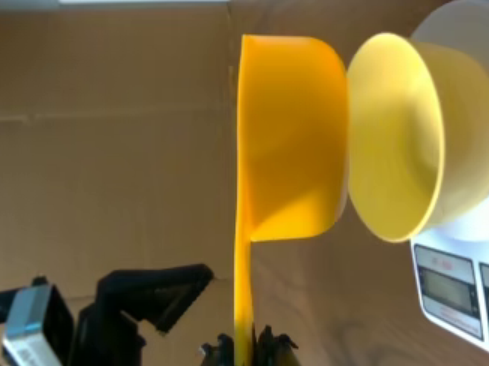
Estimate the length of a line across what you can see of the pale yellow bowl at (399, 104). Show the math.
Real size ≈ 9.3 cm
Edge pixels: (426, 44), (426, 228)
Size in the image = 228 - 44 = 184 px
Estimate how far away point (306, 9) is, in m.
0.60
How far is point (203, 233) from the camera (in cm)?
105.6
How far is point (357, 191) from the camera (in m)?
0.33
